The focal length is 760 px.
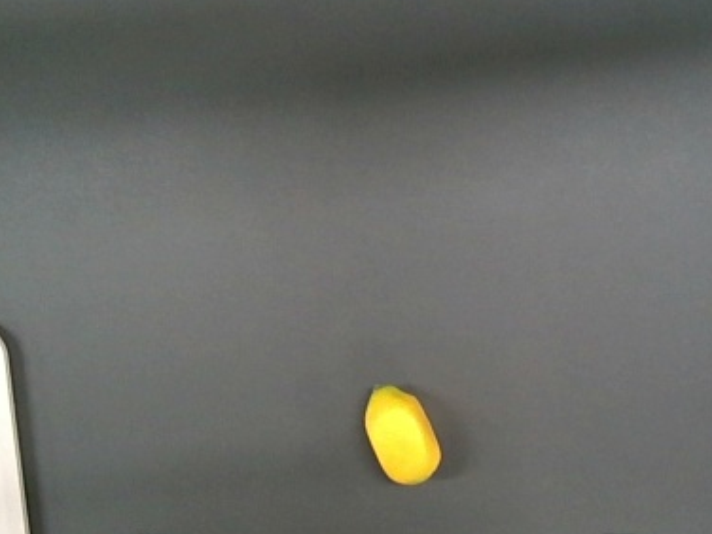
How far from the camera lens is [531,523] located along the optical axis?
58.2 cm

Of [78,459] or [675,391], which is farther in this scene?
[78,459]

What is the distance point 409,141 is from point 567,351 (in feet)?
0.669

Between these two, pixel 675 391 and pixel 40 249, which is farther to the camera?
pixel 40 249

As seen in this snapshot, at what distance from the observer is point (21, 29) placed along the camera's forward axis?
629 millimetres

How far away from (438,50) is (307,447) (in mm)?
329

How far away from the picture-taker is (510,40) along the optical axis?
1.860 ft

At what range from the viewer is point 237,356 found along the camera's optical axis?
0.611 metres

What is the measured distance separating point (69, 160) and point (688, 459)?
54.2 centimetres

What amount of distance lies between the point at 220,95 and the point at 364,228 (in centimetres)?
15.3

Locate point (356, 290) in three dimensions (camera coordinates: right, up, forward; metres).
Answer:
(0.001, -0.019, 0.593)

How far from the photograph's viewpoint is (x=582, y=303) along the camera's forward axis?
0.568 metres

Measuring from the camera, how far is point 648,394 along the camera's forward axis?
56.4cm

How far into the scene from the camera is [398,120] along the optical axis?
0.582 metres

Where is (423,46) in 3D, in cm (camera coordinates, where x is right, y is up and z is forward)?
(5.2, 16.9, 57.7)

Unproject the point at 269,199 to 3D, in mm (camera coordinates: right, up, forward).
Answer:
(-67, 53, 600)

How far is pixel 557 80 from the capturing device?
56.3 centimetres

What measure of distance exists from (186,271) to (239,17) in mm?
202

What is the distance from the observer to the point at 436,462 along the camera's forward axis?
1.826ft

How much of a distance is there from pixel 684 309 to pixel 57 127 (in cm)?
51.1
